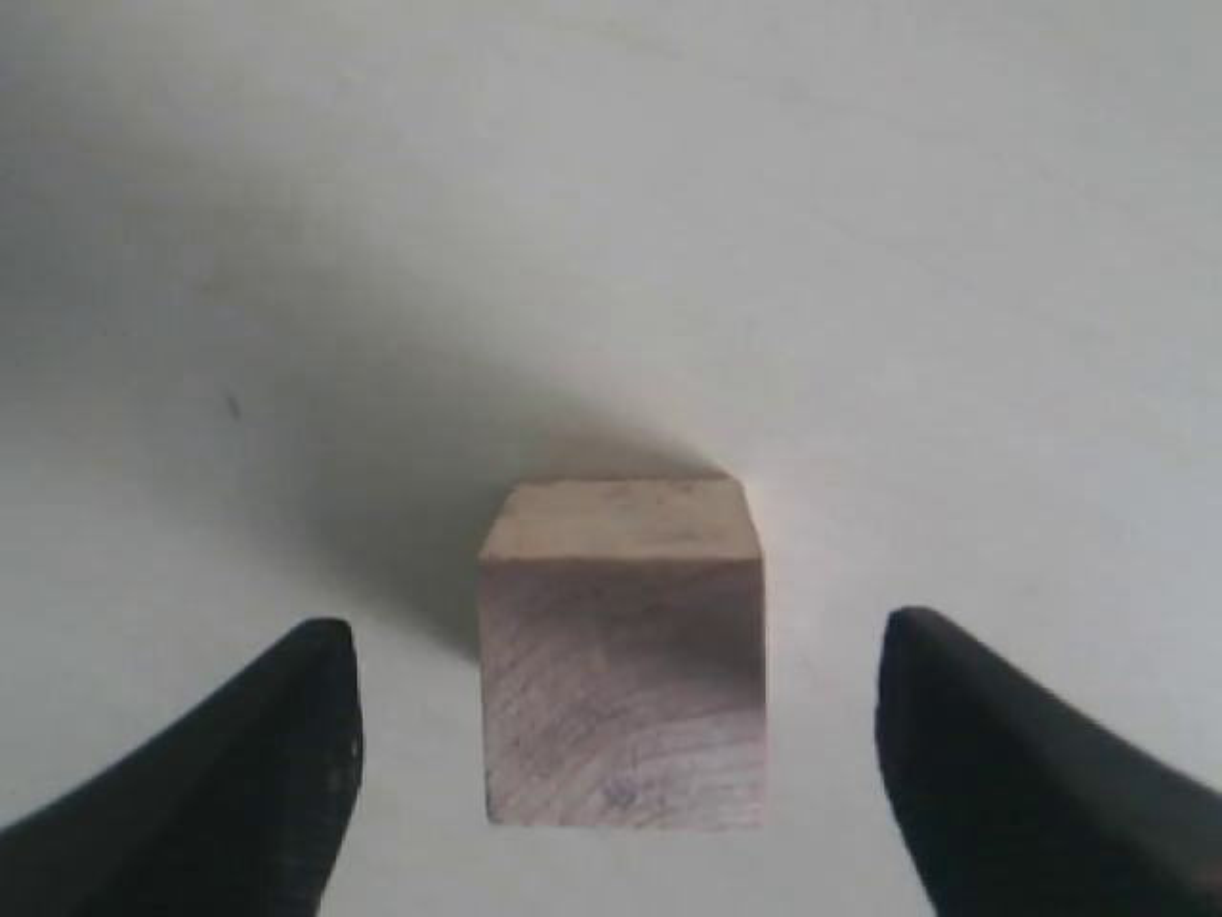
What camera-frame translation would place the top small cube seen at column 583, row 520 exactly where the large pale wooden cube seen at column 621, row 587 is (left/right, up/down, forward/back)? Report lengths in centimeters.
0.5 centimeters right; 0.7 centimeters down; 1.6 centimeters back.
Is the large pale wooden cube seen at column 621, row 587 too wide to go between the gripper's fingers at their full opening of 1.8 centimeters? True or false?
True.
